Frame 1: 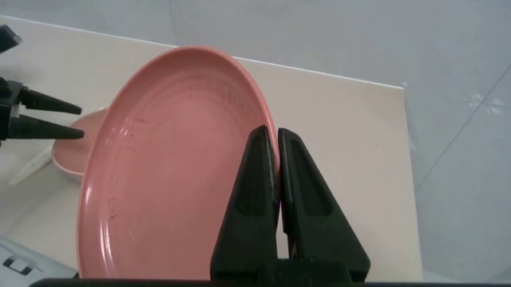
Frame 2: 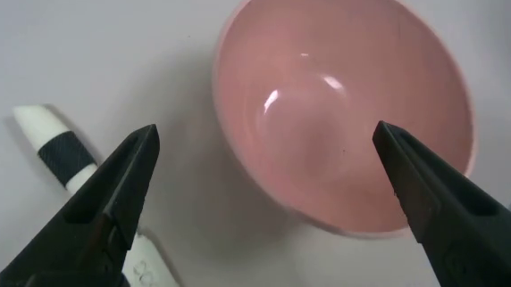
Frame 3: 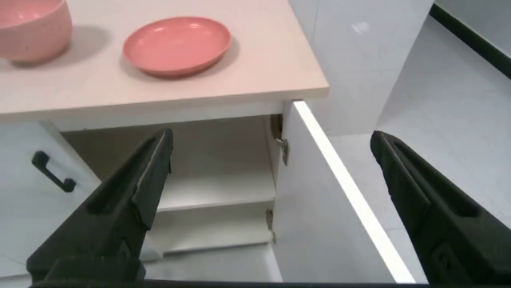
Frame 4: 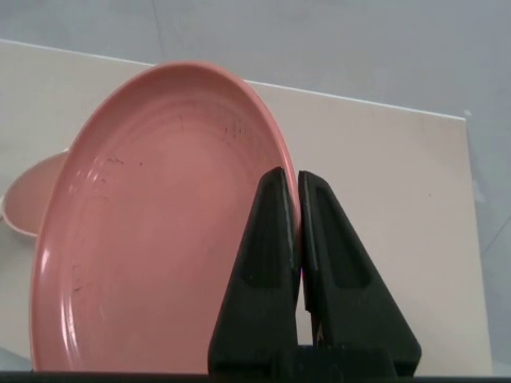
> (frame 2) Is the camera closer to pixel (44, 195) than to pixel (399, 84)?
Yep.
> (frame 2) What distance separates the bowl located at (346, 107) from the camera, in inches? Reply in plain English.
8.9 inches, roughly.
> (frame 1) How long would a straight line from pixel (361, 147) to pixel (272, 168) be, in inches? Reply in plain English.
18.1 inches or so.
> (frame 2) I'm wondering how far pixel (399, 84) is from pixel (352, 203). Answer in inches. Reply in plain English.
Approximately 3.7 inches.
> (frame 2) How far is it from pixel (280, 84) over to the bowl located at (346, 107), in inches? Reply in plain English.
Around 2.2 inches, point to point.
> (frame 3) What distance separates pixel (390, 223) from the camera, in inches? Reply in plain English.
Roughly 40.1 inches from the viewpoint.
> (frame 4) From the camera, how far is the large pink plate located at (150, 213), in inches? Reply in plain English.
Depth: 6.8 inches.
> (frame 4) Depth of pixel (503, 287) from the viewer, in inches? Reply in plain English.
It's 30.2 inches away.
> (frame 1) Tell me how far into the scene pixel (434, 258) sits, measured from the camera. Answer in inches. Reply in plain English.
About 35.8 inches.
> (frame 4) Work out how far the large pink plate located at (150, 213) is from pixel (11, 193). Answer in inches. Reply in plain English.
Best guess: 12.0 inches.
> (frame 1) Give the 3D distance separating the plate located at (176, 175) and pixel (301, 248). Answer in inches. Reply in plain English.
~4.4 inches
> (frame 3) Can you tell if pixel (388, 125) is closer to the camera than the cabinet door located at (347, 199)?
Nope.
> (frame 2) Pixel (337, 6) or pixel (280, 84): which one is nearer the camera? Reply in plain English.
Pixel (337, 6), I think.
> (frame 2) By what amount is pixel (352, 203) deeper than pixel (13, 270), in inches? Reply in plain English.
Something like 4.4 inches.
